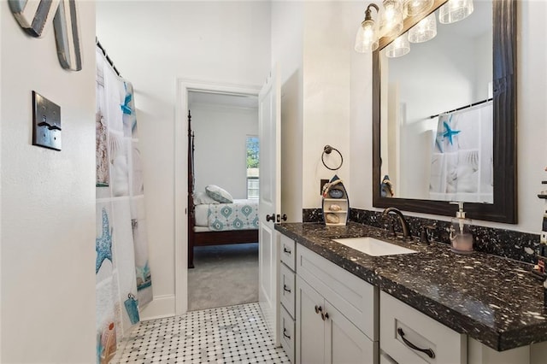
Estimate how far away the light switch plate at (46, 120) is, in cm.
65.8
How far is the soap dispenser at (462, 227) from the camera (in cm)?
108.1
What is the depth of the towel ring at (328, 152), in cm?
195.8
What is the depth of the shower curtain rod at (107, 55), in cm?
171.4
